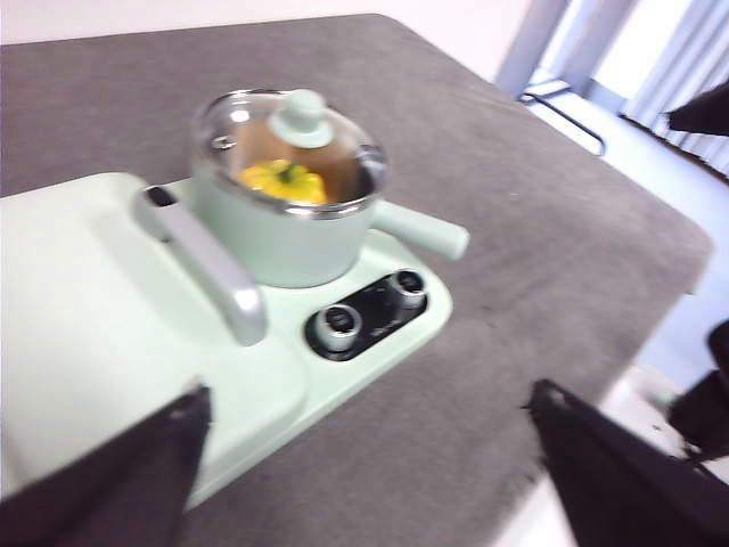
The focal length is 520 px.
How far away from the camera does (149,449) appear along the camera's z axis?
0.308ft

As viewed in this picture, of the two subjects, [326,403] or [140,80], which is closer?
[326,403]

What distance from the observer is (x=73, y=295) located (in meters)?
0.33

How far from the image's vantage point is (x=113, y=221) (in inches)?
15.20

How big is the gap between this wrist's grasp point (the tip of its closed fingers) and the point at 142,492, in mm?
53

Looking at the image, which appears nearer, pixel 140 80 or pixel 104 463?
pixel 104 463

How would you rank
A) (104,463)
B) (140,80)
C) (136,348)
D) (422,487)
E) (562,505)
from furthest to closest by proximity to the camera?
(140,80)
(422,487)
(136,348)
(562,505)
(104,463)

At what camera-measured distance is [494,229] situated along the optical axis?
0.68 m

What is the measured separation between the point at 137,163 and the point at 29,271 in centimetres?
26.2

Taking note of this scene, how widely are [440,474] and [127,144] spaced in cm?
48.2

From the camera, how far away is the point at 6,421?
0.28m

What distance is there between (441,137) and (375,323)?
469mm

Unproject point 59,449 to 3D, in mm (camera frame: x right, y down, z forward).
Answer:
(-164, 92, 271)

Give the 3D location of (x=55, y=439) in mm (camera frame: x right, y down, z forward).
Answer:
(-168, 87, 274)

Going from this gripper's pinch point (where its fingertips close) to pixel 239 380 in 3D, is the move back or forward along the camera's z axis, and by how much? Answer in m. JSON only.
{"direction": "forward", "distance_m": 0.203}

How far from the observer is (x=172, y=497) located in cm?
10.3

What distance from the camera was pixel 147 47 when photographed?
2.418 feet

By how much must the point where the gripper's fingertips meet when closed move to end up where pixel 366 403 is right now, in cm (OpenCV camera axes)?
(-0.7, 8.2, 32.2)

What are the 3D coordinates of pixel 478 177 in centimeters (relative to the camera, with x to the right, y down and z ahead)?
(15.5, -14.2, 75.7)

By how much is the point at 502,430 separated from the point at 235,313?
27.3cm

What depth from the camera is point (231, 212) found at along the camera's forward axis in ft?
1.25

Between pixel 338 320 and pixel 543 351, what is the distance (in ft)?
0.86

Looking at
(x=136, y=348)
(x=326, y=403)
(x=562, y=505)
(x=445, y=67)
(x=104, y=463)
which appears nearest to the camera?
(x=104, y=463)

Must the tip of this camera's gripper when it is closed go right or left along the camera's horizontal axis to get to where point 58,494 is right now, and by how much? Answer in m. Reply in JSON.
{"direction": "left", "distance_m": 0.048}

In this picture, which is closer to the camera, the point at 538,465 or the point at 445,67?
the point at 538,465

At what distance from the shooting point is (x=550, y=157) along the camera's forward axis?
863 millimetres

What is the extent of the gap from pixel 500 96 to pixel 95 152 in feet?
2.33
